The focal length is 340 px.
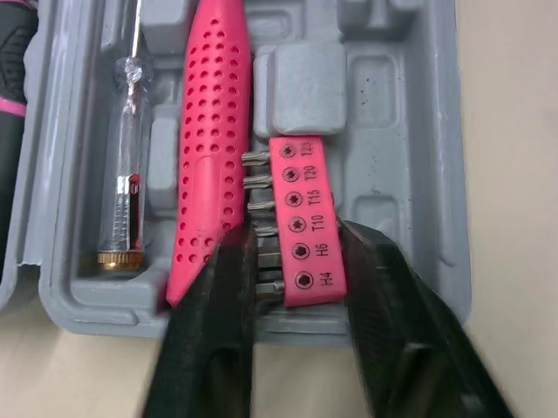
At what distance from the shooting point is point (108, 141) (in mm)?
113

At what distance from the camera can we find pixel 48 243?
101 millimetres

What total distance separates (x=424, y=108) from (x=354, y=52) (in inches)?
1.20

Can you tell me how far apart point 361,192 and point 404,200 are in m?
0.014

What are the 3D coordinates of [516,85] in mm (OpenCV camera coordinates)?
(76, -40, 108)

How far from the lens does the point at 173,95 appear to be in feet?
0.379

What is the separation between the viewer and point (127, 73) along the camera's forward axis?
4.48 inches

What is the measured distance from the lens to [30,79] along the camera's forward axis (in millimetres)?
110

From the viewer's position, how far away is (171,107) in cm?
11.4

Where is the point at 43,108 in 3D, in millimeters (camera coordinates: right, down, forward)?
(-77, -33, 110)

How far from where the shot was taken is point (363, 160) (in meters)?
0.106

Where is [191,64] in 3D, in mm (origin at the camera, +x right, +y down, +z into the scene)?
(-27, -45, 105)

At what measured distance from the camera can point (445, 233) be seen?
92mm

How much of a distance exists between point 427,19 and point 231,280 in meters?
0.095

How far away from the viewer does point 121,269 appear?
0.103m

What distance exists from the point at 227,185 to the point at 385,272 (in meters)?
0.052

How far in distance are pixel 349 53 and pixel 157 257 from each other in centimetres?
9.1

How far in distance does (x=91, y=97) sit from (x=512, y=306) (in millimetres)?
146
